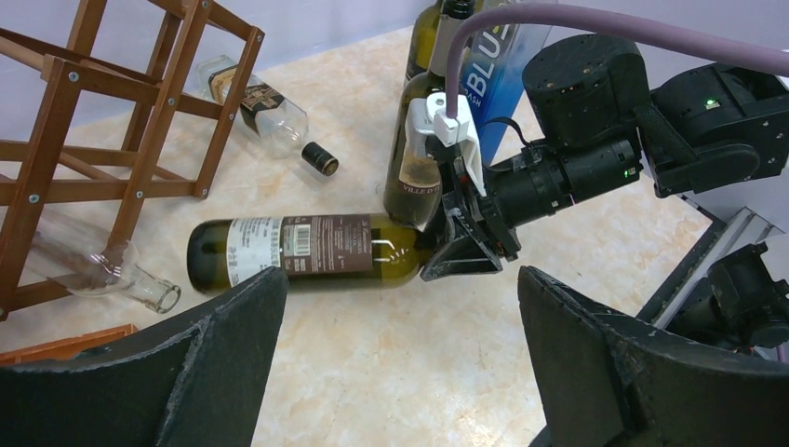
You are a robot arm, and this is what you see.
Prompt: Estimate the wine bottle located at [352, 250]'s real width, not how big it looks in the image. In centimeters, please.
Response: 6.1 centimeters.

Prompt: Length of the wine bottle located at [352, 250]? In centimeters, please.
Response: 21.8 centimeters.

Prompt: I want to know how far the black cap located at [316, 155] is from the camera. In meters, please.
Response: 0.549 meters.

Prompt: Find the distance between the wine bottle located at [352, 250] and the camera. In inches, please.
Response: 14.0 inches.

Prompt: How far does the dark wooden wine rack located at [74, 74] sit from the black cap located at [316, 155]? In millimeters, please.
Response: 278 millimeters.

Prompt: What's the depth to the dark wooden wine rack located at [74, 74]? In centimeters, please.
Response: 31.1 centimeters.

